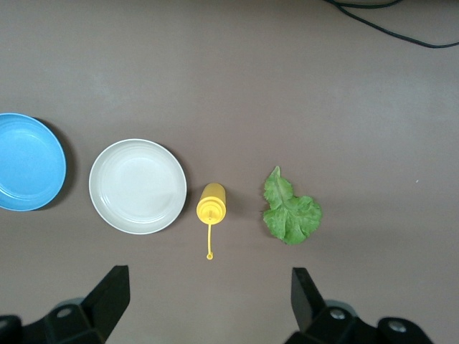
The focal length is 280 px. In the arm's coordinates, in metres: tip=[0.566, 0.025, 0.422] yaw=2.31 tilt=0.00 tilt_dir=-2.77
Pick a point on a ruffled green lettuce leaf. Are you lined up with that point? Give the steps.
Ruffled green lettuce leaf: pixel (290, 215)
Going straight down, the gripper lands at: (224, 178)
Gap right in the picture ≈ 0.140 m
Gap up in the picture ≈ -0.078 m
Picture right, in the arm's axes = (cos(yaw), sin(yaw)) = (cos(2.31), sin(2.31)) = (-0.674, 0.739)
Picture up, in the arm's axes = (-sin(yaw), cos(yaw)) = (-0.739, -0.674)
Move = gap right × picture right + gap up × picture up = 0.140 × (-0.674, 0.739) + (-0.078) × (-0.739, -0.674) = (-0.037, 0.156) m
Goal = tip + move = (0.566, 0.025) + (-0.037, 0.156) = (0.529, 0.181) m
Length of the move = √((-0.037)² + 0.156²) = 0.160 m
Lined up (within 0.02 m)? 0.160 ≥ 0.02, so no
